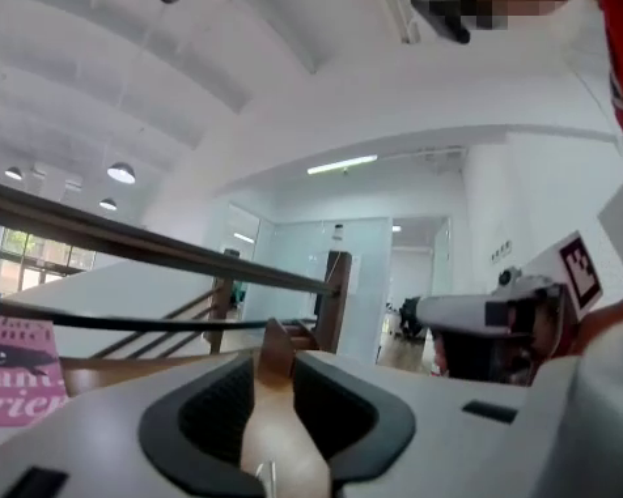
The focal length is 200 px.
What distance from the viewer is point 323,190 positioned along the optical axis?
422.1 centimetres

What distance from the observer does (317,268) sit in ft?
12.503

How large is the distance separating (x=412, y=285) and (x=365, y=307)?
109.34 inches

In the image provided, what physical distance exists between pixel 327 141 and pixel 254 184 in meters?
1.262

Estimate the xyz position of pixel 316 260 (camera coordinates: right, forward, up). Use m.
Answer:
(0.093, 3.867, -0.229)

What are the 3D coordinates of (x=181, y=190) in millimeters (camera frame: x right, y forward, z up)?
(-2872, 3749, 1382)

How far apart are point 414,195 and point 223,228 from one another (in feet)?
11.462

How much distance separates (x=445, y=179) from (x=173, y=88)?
4.911 metres

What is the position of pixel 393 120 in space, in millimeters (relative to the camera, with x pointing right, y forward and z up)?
(714, 1494, 1067)

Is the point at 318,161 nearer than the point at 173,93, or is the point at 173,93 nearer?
the point at 318,161

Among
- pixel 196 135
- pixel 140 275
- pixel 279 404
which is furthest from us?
pixel 196 135

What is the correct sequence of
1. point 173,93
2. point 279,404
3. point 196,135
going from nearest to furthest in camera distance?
1. point 279,404
2. point 173,93
3. point 196,135

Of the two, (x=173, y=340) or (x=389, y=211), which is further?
(x=389, y=211)

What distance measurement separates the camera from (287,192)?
470.3 centimetres

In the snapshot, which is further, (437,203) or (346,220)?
(346,220)

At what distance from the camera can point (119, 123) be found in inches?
100.00

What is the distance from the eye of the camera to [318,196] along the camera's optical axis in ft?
13.923

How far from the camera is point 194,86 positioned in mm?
2413

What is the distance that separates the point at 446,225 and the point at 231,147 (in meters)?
3.765

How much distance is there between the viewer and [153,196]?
15.998 feet

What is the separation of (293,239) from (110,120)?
4814 millimetres

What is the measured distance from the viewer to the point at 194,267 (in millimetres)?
501

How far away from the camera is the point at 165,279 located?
1.675 m
